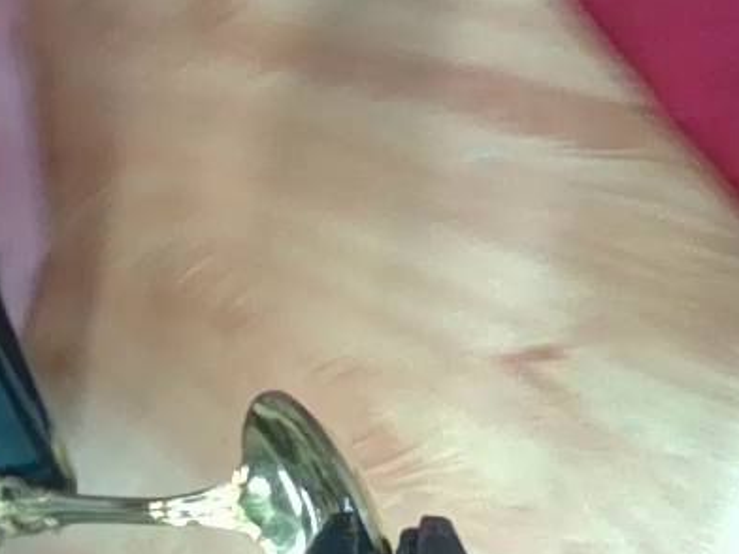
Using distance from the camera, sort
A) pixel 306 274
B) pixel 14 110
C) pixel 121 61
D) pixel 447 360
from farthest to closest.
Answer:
pixel 14 110 > pixel 121 61 > pixel 306 274 > pixel 447 360

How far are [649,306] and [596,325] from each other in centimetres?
1.7

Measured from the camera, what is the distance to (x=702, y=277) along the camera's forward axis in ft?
0.939

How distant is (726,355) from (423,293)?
103mm

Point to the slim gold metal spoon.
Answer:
[246, 492]

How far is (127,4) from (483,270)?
0.745 ft

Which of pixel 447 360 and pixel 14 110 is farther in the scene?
pixel 14 110

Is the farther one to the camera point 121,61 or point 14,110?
point 14,110

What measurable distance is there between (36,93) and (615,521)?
35.3 cm

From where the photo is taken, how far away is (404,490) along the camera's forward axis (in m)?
0.356

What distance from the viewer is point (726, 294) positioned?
11.04 inches

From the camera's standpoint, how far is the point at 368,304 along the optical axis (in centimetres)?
37.5

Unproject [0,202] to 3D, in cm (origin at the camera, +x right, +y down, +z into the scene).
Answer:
(-15.9, -3.1, 53.4)

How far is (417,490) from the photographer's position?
351 millimetres

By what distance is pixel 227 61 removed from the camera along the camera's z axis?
0.440 metres

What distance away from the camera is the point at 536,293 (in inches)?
12.77

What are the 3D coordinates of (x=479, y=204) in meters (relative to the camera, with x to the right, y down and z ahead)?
(0.031, -0.019, 0.341)

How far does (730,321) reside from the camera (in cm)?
27.9
